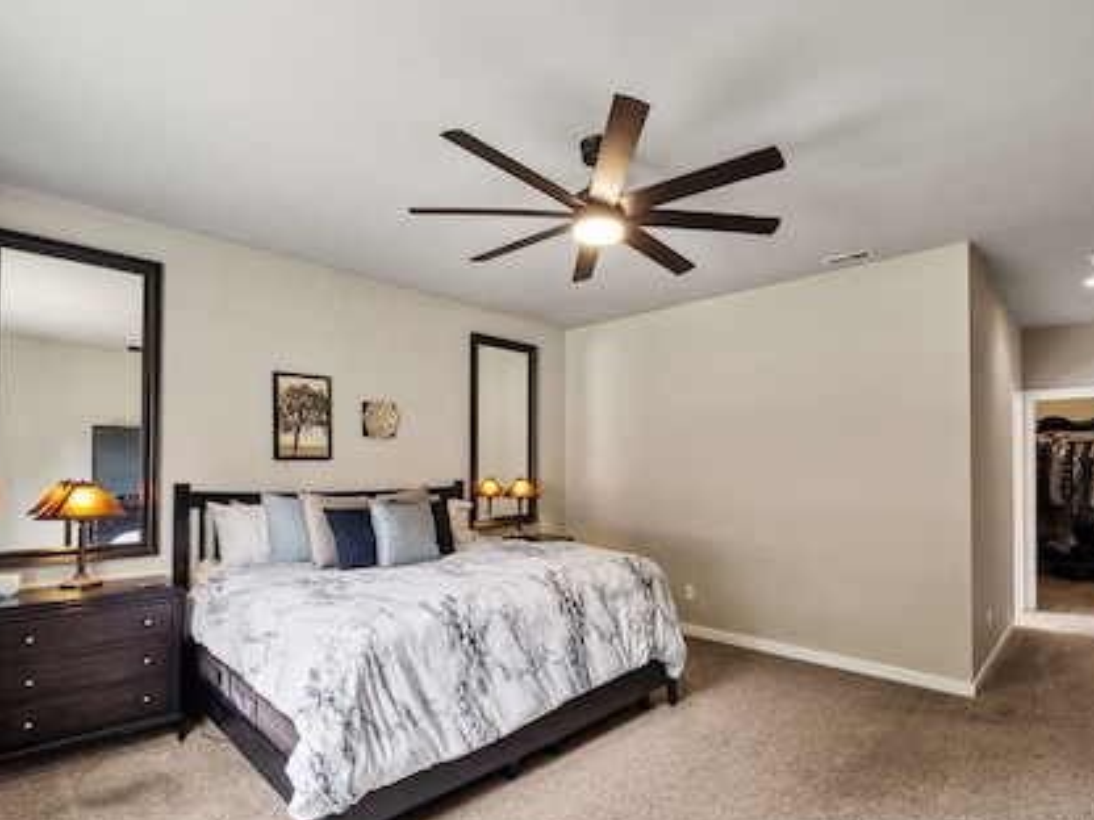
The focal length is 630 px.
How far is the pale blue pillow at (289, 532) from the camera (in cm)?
359.4
